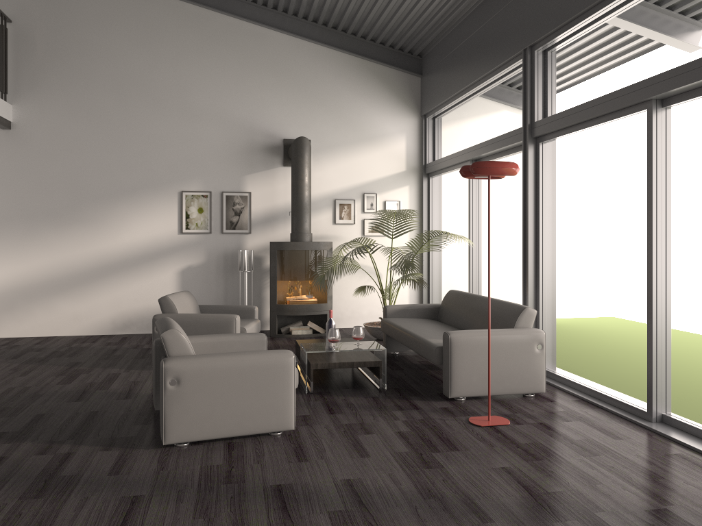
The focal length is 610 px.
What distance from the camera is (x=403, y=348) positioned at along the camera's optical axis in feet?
21.8

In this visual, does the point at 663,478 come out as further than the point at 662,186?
No

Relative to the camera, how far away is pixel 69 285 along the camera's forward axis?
26.2 feet

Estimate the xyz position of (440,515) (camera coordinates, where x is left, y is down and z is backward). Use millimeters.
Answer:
(-410, 1266, -2784)

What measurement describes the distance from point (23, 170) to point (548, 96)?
6481mm

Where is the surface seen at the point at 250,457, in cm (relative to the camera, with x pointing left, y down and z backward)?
(58, 127, -352)

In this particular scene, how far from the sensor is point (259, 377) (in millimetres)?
3834

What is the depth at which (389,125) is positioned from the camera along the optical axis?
8.81 metres

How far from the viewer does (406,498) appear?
2.96 m

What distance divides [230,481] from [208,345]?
4.86ft

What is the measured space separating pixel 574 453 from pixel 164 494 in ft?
7.62

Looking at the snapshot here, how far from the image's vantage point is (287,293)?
7.97m

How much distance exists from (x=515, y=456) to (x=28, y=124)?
7263 millimetres

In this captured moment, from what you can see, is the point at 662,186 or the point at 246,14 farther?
the point at 246,14

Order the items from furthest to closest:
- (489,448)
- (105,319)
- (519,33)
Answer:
(105,319) > (519,33) > (489,448)

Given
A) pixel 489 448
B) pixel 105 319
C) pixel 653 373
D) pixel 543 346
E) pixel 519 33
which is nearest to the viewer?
pixel 489 448

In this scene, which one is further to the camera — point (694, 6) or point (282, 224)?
point (282, 224)

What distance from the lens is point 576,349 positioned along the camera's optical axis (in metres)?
6.98

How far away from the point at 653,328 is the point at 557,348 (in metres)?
2.98

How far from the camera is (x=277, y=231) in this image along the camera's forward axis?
335 inches

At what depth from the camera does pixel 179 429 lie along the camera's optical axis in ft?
12.0

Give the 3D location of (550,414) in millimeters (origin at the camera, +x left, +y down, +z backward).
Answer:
(-1444, 1266, -4404)

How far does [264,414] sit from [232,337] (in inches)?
35.3
